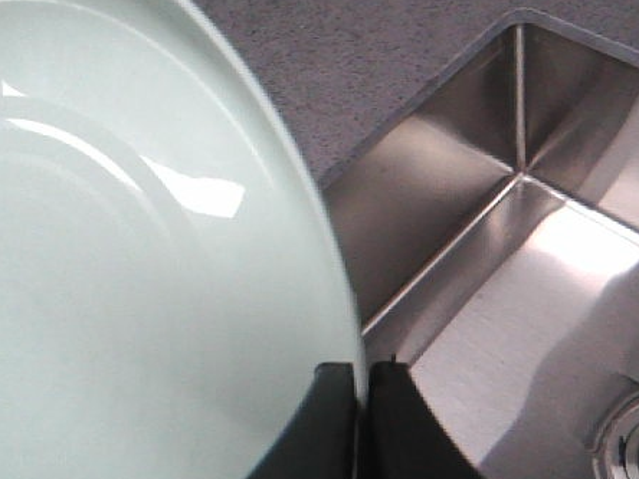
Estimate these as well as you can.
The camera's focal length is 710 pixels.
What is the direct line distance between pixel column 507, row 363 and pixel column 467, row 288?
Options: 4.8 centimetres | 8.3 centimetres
8.3 centimetres
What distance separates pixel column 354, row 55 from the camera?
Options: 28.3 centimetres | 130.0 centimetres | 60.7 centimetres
60.7 centimetres
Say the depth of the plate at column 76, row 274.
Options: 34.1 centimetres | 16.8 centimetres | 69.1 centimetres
16.8 centimetres
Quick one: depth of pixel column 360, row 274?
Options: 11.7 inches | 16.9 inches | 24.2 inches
24.2 inches
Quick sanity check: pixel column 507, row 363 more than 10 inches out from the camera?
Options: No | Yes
Yes
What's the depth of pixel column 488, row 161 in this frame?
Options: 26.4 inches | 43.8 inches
26.4 inches
